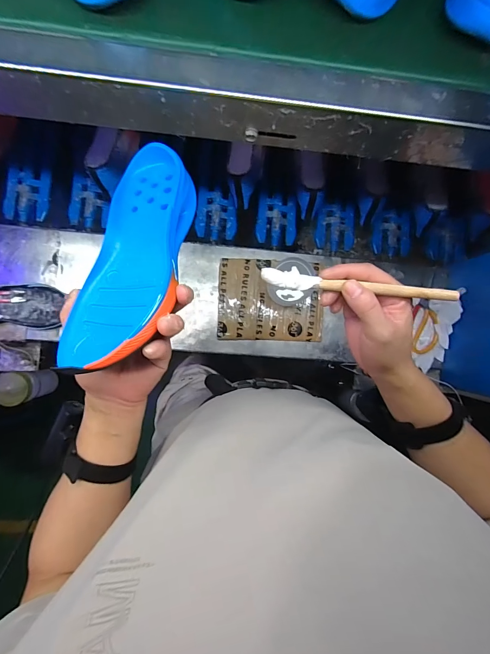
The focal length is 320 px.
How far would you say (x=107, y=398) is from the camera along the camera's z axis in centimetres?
33.5

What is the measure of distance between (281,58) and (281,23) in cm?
4.0

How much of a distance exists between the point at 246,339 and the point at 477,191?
660mm

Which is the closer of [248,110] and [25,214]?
[248,110]

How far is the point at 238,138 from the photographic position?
381 millimetres

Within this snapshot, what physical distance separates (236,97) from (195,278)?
1.365 feet

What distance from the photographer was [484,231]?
0.769 metres

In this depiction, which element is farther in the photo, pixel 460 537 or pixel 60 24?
pixel 60 24

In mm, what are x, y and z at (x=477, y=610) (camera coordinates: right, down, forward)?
(147, 180, 200)

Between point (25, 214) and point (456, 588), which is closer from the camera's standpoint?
point (456, 588)

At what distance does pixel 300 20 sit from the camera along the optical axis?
0.328 metres

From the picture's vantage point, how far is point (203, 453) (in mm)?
307

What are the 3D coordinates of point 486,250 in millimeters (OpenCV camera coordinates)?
(593, -188, 775)

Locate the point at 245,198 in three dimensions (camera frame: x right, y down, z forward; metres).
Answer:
(0.001, -0.285, 0.702)

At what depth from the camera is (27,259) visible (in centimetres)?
68.6

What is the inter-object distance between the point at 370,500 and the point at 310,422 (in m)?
0.099

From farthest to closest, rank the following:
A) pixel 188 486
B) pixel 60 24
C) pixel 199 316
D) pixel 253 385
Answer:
pixel 199 316
pixel 253 385
pixel 60 24
pixel 188 486

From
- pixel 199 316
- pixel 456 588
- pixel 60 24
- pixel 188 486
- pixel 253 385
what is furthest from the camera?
pixel 199 316

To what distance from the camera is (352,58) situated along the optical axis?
13.07 inches

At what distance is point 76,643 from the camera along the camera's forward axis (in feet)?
0.618

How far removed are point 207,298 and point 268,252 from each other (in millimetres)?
176

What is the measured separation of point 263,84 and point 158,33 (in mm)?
120

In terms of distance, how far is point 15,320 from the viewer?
2.176 ft
